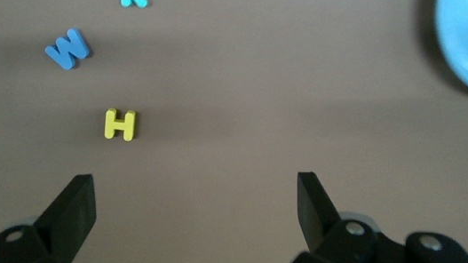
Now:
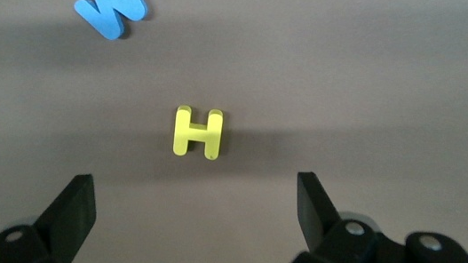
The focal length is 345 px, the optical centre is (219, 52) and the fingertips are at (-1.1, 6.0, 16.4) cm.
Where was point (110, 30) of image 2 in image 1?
[66, 64]
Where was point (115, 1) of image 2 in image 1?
[69, 47]
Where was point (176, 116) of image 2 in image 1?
[106, 115]
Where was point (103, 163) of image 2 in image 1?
[62, 145]
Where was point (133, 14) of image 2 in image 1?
[80, 55]
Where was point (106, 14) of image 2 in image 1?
[64, 55]
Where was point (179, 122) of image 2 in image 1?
[108, 118]
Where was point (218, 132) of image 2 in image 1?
[132, 124]
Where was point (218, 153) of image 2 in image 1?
[132, 136]
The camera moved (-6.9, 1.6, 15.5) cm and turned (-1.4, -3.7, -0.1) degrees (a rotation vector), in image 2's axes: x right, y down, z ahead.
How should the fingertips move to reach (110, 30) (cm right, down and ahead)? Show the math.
In image 1: (66, 64)
Lens distortion: small
Corrected for the turn = (66, 64) rotated by (1.4, 3.7, 0.1) degrees = (92, 55)
Shift in y = 55 − 30 = 25 px
Pixels from centre = 55 − 52 = 3 px
Depth = (focal length × move down − pixels from centre × move ahead) / shift = (345 × 1.6 − 3 × 15.5) / 25 = (552 − 46.5) / 25 = 505.5 / 25 = 20.2 cm
Right of the camera = (x − centre x) × depth / focal length = (110 − 219) × 20.2 / 345 = -6.4 cm
Down from the camera = (y − centre y) × depth / focal length = (30 − 52) × 20.2 / 345 = -1.3 cm
Offset = (right, down, depth) − fingertips = (-6.4, -1.3, 20.2) − (-1.1, 6.0, 16.4) = (-5.3, -7.3, 3.8) cm
Between the fingers? no
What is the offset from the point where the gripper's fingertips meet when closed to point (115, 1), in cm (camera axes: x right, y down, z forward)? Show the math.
In image 1: (69, 47)
Lens distortion: small
Corrected for the turn = (69, 47) rotated by (1.4, 3.7, 0.1) degrees = (95, 39)
Shift in y = 39 − 1 = 38 px
Pixels from centre = 39 − 52 = -13 px
Depth = (focal length × move down − pixels from centre × move ahead) / shift = (345 × 1.6 − (-13) × 15.5) / 38 = (552 − (-201.5)) / 38 = 753.5 / 38 = 19.8 cm
Right of the camera = (x − centre x) × depth / focal length = (115 − 219) × 19.8 / 345 = -6.0 cm
Down from the camera = (y − centre y) × depth / focal length = (1 − 52) × 19.8 / 345 = -2.9 cm
Offset = (right, down, depth) − fingertips = (-6.0, -2.9, 19.8) − (-1.1, 6.0, 16.4) = (-4.9, -8.9, 3.4) cm
Between the fingers? no
